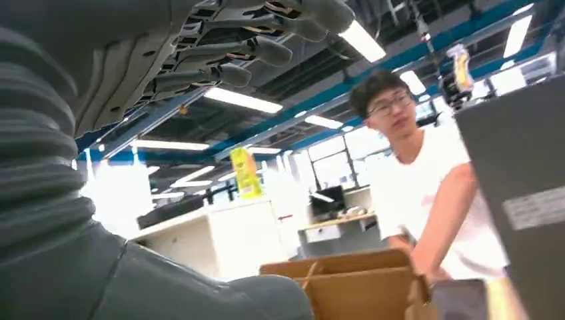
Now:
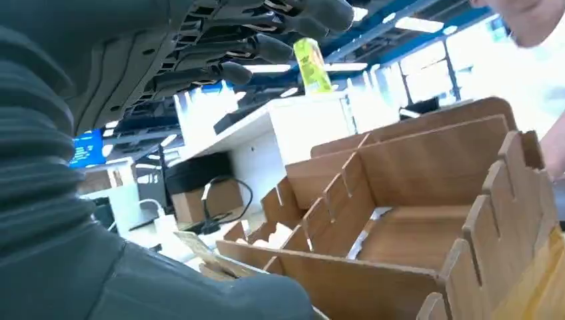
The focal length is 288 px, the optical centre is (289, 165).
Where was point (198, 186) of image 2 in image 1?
hidden
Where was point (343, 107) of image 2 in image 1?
[271, 209]
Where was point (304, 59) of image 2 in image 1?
[240, 164]
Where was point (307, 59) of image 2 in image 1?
[243, 165]
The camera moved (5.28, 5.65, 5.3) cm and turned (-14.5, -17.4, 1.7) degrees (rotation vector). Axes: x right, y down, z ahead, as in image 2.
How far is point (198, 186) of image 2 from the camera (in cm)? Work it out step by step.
Same point in image 1: hidden, so can't triangulate
Estimated depth ≈ 98.9 cm
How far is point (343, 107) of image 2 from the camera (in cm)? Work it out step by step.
Same point in image 1: (271, 209)
Lens distortion: small
With the camera's turn undone = (271, 209) rotated by (14.5, 17.4, -1.7) degrees = (360, 135)
Parallax in y = 135 - 107 = 28 px
Pixels from centre = 135 - 165 = -30 px
Depth = (focal length × move down - pixels from centre × move ahead) / parallax = (288 × 5.65 - (-30) × 5.3) / 28 = (1627.2 - (-159)) / 28 = 1786.2 / 28 = 63.8 cm
